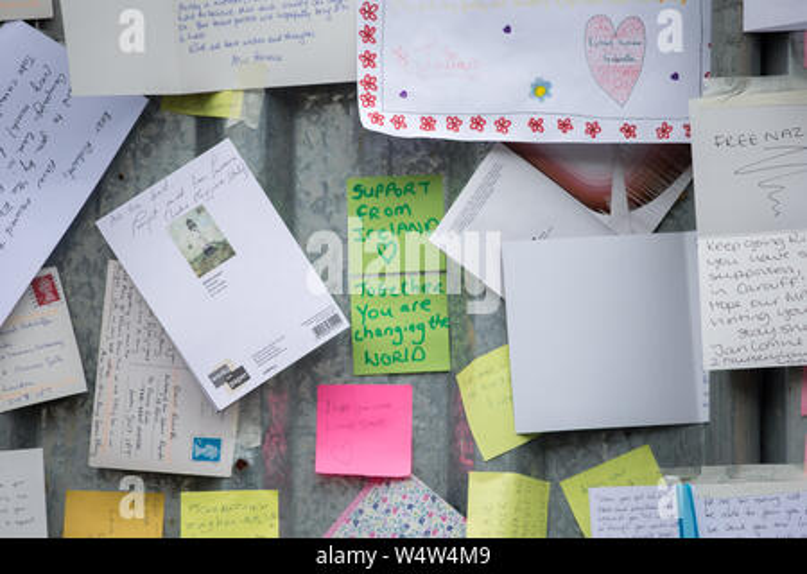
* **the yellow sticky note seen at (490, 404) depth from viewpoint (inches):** 39
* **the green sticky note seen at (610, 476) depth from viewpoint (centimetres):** 100
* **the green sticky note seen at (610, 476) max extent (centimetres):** 8
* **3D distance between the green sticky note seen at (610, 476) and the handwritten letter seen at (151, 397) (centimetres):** 37
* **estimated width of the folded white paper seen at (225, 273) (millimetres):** 121
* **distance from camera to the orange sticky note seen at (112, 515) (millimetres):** 1029
